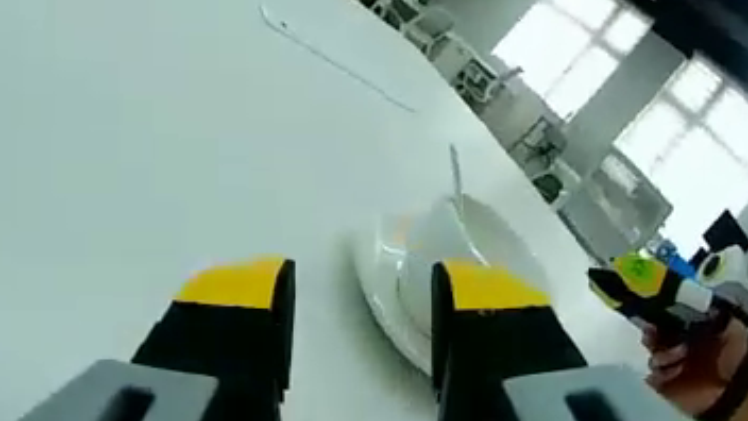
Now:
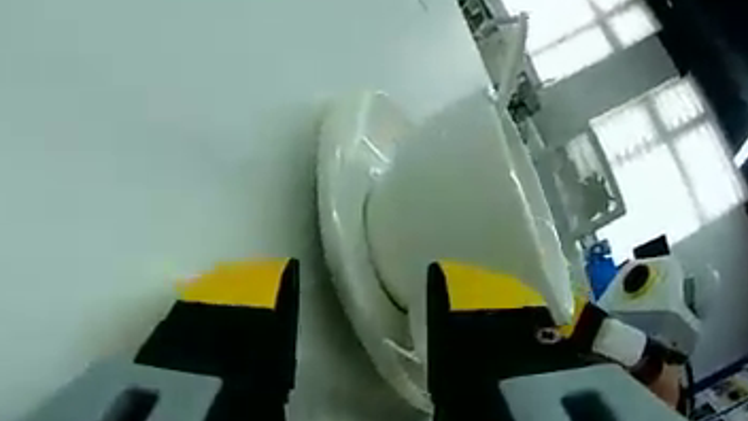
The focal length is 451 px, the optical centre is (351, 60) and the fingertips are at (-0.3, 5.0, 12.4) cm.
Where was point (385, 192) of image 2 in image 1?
[408, 275]
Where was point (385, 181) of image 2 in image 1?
[406, 268]
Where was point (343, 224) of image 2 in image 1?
[382, 301]
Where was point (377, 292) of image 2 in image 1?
[415, 334]
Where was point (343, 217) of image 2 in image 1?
[381, 298]
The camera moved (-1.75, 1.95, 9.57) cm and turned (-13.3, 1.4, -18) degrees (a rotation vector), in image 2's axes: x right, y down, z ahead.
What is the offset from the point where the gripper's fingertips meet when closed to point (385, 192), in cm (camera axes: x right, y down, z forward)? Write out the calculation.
Same point in image 1: (408, 275)
Lens distortion: too large to triangulate
Depth ≈ 15.0 cm
Right of the camera = (x − centre x) × depth ÷ focal length = (385 − 351) × 15.0 ÷ 451 = 1.1 cm
Down from the camera = (y − centre y) × depth ÷ focal length = (192 − 60) × 15.0 ÷ 451 = 4.4 cm
Offset = (right, down, depth) − fingertips = (1.1, 4.4, 15.0) − (-0.3, 5.0, 12.4) = (1.4, -0.6, 2.6) cm
Between the fingers? no
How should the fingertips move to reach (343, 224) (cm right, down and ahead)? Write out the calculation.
Same point in image 1: (382, 301)
Lens distortion: too large to triangulate
Depth ≈ 13.7 cm
Right of the camera ≈ -0.3 cm
Down from the camera ≈ 5.2 cm
Offset = (right, down, depth) − fingertips = (-0.3, 5.2, 13.7) − (-0.3, 5.0, 12.4) = (0.0, 0.2, 1.3) cm
Between the fingers? maybe
